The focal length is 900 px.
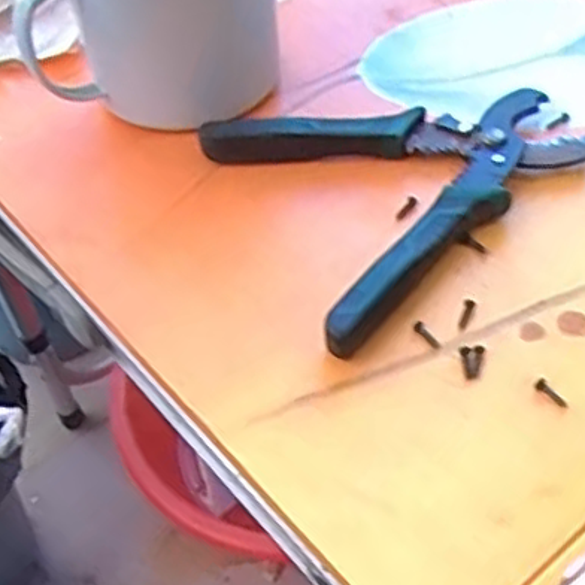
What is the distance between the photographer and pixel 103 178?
16.36 inches

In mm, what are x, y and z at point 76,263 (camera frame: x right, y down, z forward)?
(-94, -13, 393)

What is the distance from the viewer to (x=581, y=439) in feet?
1.029

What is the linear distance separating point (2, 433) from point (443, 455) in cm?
44.3

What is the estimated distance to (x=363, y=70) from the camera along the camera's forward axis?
18.15 inches

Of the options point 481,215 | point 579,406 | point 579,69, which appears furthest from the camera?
point 579,69

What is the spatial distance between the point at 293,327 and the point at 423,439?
0.233 ft

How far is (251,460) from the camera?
12.75 inches

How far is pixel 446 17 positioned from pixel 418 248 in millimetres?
189

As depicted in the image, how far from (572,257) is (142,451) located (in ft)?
1.658

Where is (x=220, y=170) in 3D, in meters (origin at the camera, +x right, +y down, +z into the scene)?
(-0.034, -0.057, 0.418)

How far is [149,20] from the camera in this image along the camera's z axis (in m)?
0.390

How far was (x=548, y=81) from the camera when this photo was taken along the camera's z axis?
44.3 centimetres

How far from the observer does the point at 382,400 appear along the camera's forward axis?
333 millimetres

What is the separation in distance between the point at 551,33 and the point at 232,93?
17.7 centimetres

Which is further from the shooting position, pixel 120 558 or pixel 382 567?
pixel 120 558

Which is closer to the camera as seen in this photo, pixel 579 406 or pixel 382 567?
pixel 382 567

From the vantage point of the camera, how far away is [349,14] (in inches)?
19.25

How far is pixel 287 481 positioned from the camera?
317 millimetres

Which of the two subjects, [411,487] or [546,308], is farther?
[546,308]

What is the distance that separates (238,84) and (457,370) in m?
0.180

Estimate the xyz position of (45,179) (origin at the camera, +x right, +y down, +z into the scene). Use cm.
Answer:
(-11.3, -5.1, 40.9)

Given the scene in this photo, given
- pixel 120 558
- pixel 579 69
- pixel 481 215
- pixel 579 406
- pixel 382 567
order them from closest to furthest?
pixel 382 567 < pixel 579 406 < pixel 481 215 < pixel 579 69 < pixel 120 558
